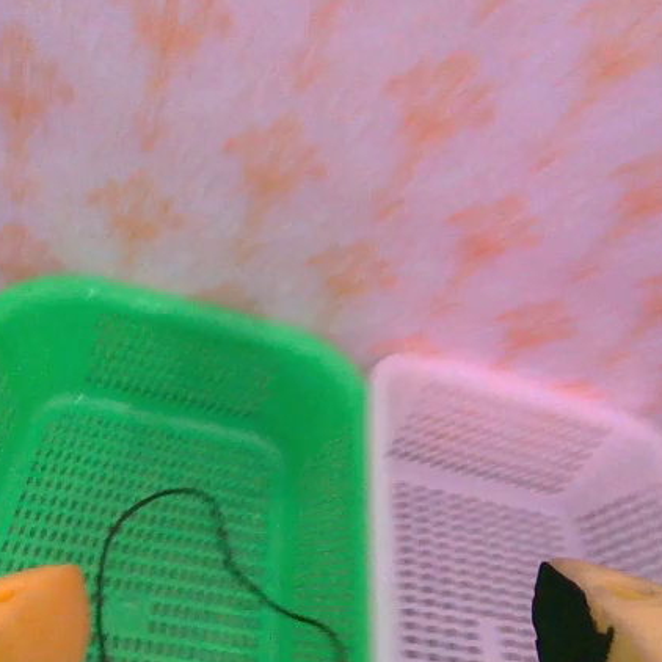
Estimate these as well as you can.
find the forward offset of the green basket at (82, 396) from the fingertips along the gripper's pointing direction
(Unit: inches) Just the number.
13.2
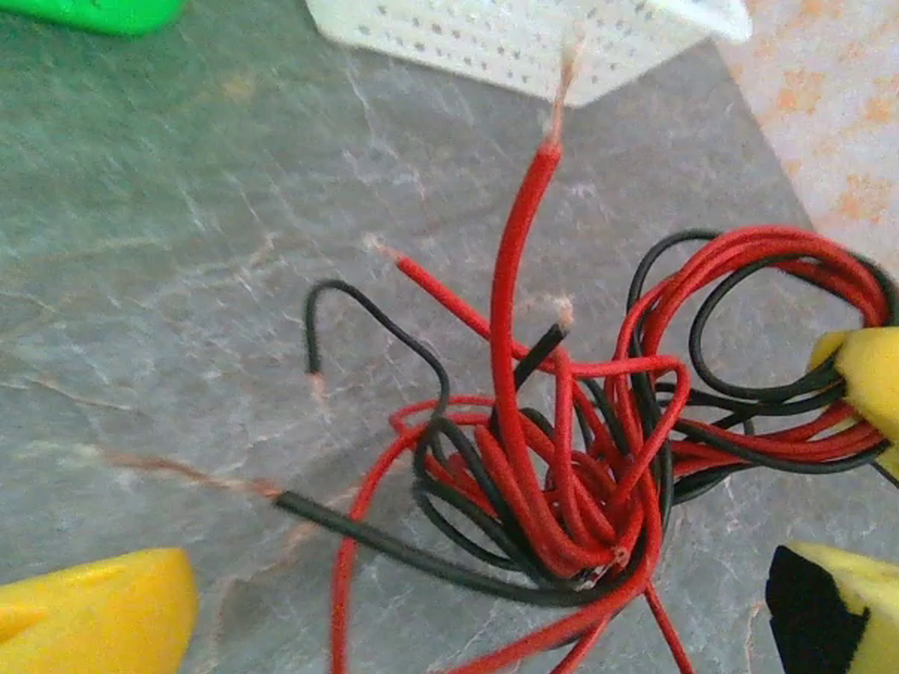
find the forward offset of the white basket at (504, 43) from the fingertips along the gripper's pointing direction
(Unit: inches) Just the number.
10.6
